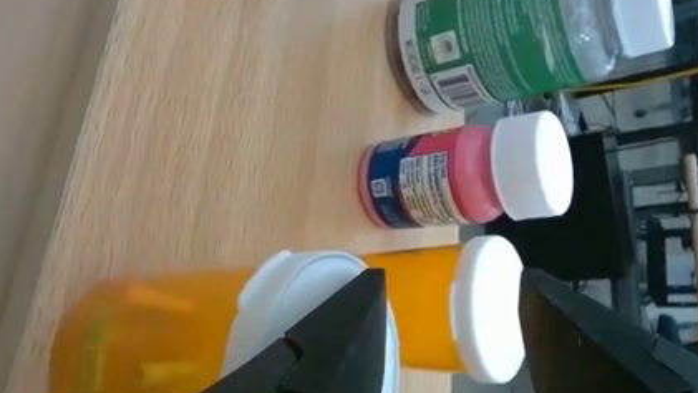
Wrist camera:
**Question:** Depth order question: does the spot at (465, 252) come after the spot at (77, 156) going away from the camera?
A: No
B: Yes
**Answer:** B

**Question:** depth of the spot at (581, 178)
A: 3.560 m
B: 1.951 m
**Answer:** B

**Question:** Distance, the spot at (345, 276) to the spot at (30, 368)?
A: 0.292 m
B: 0.147 m
C: 0.074 m
D: 0.579 m
**Answer:** C

**Question:** Is the spot at (30, 368) nearer the camera than the spot at (0, 150), or is it the reverse?
A: the spot at (30, 368)
B: the spot at (0, 150)
**Answer:** A

**Question:** How far apart are the spot at (581, 178) and the spot at (465, 252) in real space, point to point?
A: 3.453 m
B: 1.988 m
**Answer:** B

**Question:** what is distance of the spot at (38, 98) to the camera
A: 0.113 m
B: 0.173 m
**Answer:** B

**Question:** So how far away from us is the spot at (345, 276) in this picture?
A: 0.153 m
B: 0.049 m
C: 0.072 m
D: 0.105 m
**Answer:** D

**Question:** How much distance lies between the spot at (38, 98) and the spot at (77, 156), point to point?
A: 0.051 m
B: 0.113 m
C: 0.034 m
D: 0.076 m
**Answer:** A

